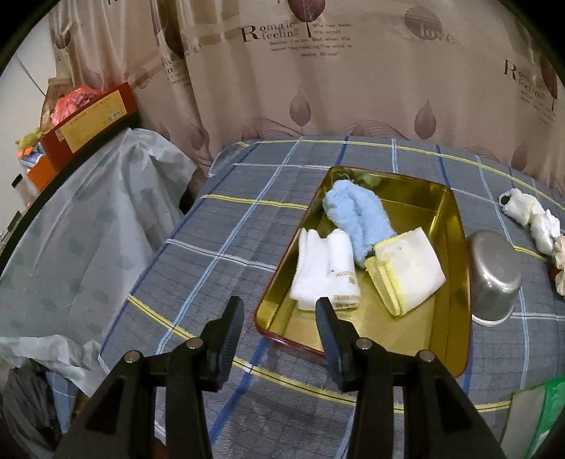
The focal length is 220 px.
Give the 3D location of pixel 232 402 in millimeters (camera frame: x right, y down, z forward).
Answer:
(-42, 142, 153)

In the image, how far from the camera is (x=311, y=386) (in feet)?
0.515

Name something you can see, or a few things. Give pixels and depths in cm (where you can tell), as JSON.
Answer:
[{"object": "white-and-yellow folded cloth", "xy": [410, 272], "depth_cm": 17.6}, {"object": "white folded cloth", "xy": [323, 268], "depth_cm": 20.4}, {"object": "steel bowl", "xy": [494, 279]}, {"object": "light blue towel", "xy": [358, 215], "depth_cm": 23.4}, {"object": "gold tray", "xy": [448, 339], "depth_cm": 14.3}]

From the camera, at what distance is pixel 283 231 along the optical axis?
0.931 ft

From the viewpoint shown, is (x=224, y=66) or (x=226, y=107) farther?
(x=226, y=107)

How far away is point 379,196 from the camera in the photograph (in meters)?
0.285

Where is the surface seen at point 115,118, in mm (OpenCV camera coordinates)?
(-524, -401, 458)

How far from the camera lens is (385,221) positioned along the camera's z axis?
0.217 metres

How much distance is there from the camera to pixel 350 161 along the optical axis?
362mm

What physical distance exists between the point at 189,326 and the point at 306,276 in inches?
5.53

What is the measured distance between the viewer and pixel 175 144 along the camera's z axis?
0.622 m

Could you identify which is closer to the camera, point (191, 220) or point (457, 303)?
point (457, 303)

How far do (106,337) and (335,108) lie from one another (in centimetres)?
58.5

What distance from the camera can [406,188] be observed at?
253 mm

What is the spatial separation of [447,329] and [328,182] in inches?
8.85

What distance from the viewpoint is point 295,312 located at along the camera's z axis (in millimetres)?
206

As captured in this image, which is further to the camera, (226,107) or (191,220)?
(226,107)

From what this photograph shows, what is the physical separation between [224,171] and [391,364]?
0.442 metres
